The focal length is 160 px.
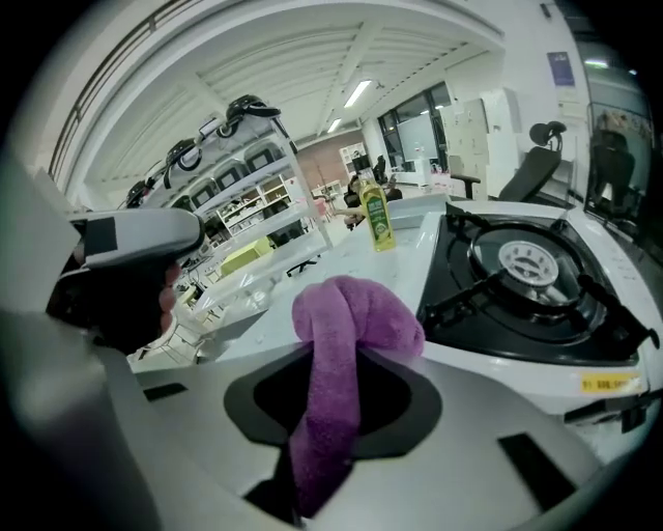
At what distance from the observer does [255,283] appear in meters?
1.41

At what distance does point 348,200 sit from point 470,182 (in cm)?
140.2

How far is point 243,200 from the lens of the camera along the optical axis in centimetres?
546.5

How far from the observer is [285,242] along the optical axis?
79.80 inches

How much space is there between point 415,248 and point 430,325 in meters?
0.12

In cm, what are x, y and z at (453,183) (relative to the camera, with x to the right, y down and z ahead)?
(232.8, -167.1, 246.0)

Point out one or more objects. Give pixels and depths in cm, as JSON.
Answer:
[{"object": "cloth", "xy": [353, 322], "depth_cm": 9.6}]

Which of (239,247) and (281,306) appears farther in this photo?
(239,247)

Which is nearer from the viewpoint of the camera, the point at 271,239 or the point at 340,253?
the point at 340,253

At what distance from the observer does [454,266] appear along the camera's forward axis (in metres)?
0.14

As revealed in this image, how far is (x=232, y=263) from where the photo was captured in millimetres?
1975

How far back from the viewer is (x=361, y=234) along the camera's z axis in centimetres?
46.4

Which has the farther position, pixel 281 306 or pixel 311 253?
pixel 311 253

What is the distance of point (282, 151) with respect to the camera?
107.0 centimetres

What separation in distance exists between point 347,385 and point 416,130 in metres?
5.37

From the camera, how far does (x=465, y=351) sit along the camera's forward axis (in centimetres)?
7.9

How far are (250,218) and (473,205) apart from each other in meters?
6.83

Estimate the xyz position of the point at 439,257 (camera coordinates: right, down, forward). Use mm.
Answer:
(116, -11, 157)
